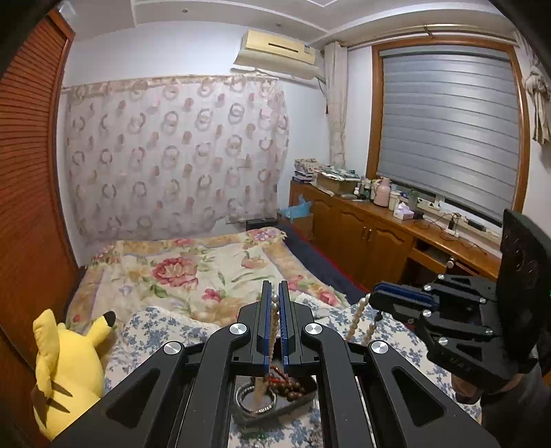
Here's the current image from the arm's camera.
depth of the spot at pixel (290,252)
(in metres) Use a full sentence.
The distance from the camera to the spot at pixel (290,252) is 1.336 metres.

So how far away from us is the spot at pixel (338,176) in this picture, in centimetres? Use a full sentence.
In camera coordinates, the spot at pixel (338,176) has a depth of 176.0 centimetres.

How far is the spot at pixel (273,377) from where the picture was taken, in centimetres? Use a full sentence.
From the viewpoint of this photo, the spot at pixel (273,377) is 30.6 centimetres away.

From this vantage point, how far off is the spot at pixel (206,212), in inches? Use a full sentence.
From the lens, the spot at pixel (206,212) is about 81.1 inches away.

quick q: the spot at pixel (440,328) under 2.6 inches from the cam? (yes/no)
No

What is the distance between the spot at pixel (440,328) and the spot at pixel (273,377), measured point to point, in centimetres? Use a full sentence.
The segment joining the spot at pixel (440,328) and the spot at pixel (273,377) has a length of 29.6 centimetres.

